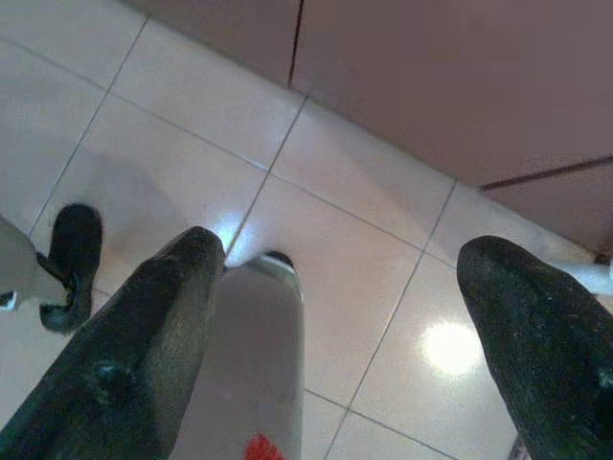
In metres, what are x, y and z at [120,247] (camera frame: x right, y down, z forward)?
(-0.311, 0.038, 0.637)

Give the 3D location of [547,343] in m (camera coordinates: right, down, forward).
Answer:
(0.041, 0.020, 0.065)

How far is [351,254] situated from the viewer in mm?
664

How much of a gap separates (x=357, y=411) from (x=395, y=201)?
1.205ft

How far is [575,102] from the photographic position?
33.3 cm

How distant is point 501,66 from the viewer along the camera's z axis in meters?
0.336

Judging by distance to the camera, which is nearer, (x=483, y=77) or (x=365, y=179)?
(x=483, y=77)

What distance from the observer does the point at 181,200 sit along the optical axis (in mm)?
645

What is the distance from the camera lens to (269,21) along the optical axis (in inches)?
17.50

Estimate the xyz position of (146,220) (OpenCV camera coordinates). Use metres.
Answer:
(-0.269, -0.006, 0.640)

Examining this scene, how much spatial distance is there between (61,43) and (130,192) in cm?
26.4

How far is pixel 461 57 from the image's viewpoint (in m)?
0.348

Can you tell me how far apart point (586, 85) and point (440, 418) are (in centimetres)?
57.9

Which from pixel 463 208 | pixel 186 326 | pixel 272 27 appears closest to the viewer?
pixel 186 326

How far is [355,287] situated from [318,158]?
23.1 centimetres

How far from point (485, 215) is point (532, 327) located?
66.0 centimetres

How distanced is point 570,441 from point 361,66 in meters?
0.438

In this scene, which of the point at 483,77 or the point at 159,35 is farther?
the point at 159,35

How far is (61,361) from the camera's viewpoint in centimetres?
5.7

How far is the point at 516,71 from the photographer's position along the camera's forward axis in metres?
0.332

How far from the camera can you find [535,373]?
6.9cm

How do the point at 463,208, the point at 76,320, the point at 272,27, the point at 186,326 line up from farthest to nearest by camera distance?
the point at 463,208
the point at 76,320
the point at 272,27
the point at 186,326

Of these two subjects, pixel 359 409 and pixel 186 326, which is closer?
pixel 186 326
